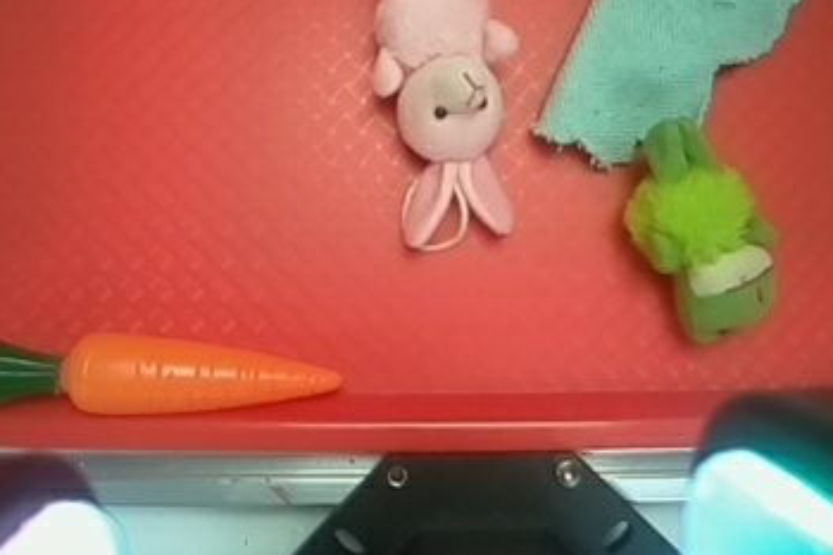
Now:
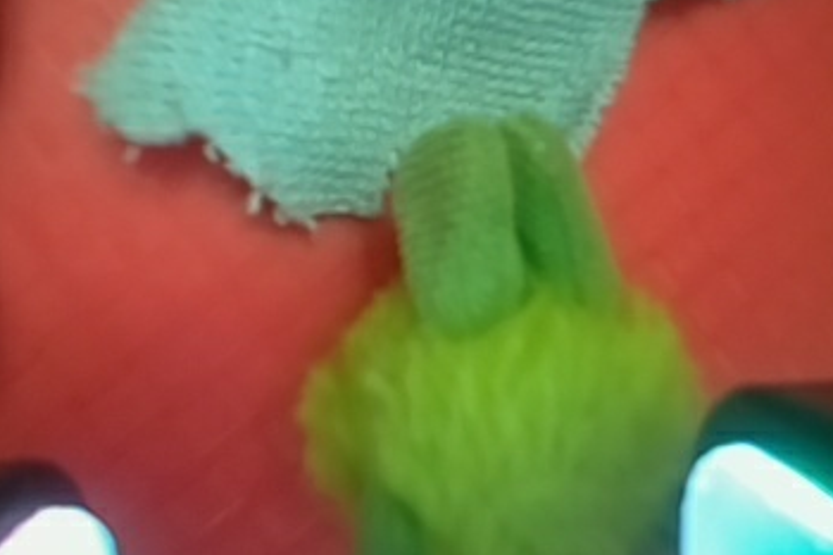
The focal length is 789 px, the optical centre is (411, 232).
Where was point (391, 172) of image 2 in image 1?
[635, 145]
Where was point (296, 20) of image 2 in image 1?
[598, 99]
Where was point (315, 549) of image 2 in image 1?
[627, 282]
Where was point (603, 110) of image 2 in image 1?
[704, 112]
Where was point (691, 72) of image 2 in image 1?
[738, 92]
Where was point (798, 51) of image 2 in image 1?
[780, 76]
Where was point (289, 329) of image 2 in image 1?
[606, 205]
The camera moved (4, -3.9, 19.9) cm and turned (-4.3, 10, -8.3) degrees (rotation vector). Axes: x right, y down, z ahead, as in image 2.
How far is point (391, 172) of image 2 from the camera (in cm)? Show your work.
Same point in image 1: (635, 145)
Lens distortion: small
Without the rotation = (635, 145) rotated by (4.3, -10, 8.3) degrees = (508, 111)
Disparity in x = 508 - 391 = 117 px
Pixels from centre = 508 - 411 = 97 px
Depth = (focal length · move right - pixels from centre · move ahead) / disparity = (789 · 4 - 97 · 19.9) / 117 = (3156 - 1930.3) / 117 = 1225.7 / 117 = 10.5 cm
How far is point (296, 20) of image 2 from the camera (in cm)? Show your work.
Same point in image 1: (598, 99)
Lens distortion: small
Without the rotation = (598, 99) rotated by (4.3, -10, 8.3) degrees = (480, 60)
Disparity in x = 480 - 296 = 184 px
Pixels from centre = 480 - 411 = 69 px
Depth = (focal length · move right - pixels from centre · move ahead) / disparity = (789 · 4 - 69 · 19.9) / 184 = (3156 - 1373.1) / 184 = 1782.9 / 184 = 9.7 cm
